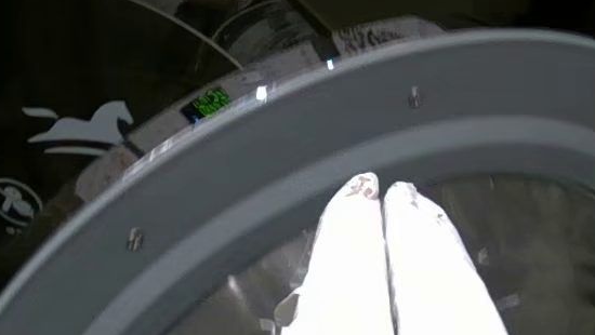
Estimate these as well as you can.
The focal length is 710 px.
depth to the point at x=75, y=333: 11.5 in
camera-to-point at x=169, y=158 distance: 10.6 in
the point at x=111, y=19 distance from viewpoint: 20.1 in
